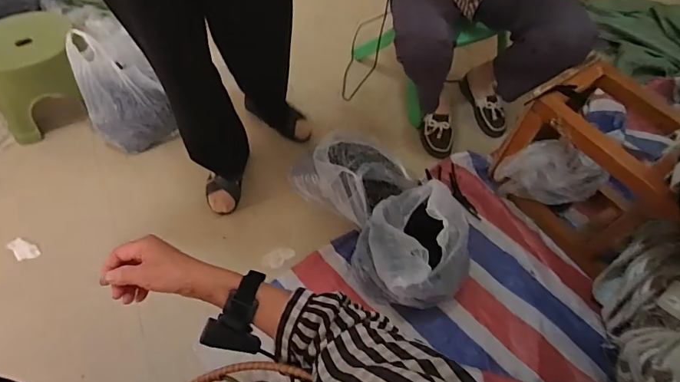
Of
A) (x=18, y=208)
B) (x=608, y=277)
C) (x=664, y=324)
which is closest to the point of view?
(x=664, y=324)

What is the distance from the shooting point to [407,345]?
381 millimetres

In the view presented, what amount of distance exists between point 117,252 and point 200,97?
51.3 cm

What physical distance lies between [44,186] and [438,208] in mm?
1014

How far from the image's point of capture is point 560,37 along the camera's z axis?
3.144 feet

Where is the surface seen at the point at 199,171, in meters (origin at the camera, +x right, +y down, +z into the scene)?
(-0.373, -0.052, 1.155)

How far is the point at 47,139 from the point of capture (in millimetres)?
1228

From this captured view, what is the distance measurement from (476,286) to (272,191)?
538 millimetres

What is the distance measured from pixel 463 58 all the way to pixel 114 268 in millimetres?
1199

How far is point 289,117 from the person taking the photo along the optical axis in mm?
1204

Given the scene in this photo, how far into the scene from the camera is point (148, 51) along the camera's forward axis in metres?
0.792

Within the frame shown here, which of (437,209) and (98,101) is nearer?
(437,209)

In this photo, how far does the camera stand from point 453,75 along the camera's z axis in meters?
1.437

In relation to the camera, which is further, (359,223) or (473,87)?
(473,87)

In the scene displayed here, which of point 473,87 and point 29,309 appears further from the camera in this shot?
point 473,87

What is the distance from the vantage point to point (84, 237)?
1066 millimetres

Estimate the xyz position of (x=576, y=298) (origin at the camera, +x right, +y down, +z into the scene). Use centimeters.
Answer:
(50.9, 23.2, 98.3)

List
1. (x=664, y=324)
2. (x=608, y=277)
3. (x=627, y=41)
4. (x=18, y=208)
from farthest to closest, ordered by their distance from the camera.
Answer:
1. (x=627, y=41)
2. (x=18, y=208)
3. (x=608, y=277)
4. (x=664, y=324)

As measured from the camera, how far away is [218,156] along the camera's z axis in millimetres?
1070

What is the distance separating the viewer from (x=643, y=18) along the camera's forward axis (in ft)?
4.472

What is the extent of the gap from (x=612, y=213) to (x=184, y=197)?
3.272 feet

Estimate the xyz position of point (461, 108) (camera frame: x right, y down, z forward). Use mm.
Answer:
(374, -255, 1380)

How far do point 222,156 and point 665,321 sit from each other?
944 mm
